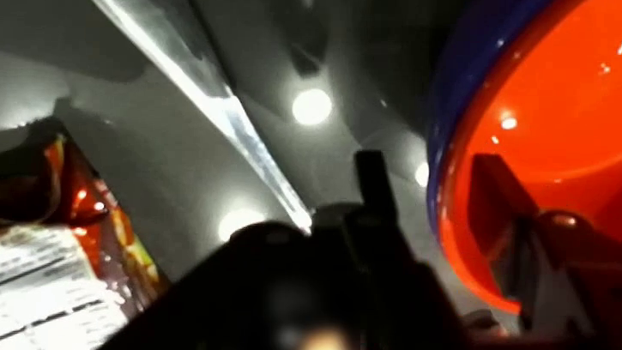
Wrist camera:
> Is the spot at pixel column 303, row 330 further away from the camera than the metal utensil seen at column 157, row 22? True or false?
False.
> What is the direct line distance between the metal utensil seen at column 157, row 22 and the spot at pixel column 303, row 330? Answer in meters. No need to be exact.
About 0.09 m, straight-line.
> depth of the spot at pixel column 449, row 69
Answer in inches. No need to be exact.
6 in.
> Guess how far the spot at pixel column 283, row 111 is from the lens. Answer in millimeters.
193 mm, roughly.
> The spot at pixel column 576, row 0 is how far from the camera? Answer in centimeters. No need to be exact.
About 13 cm.
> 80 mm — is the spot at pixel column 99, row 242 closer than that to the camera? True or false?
False.
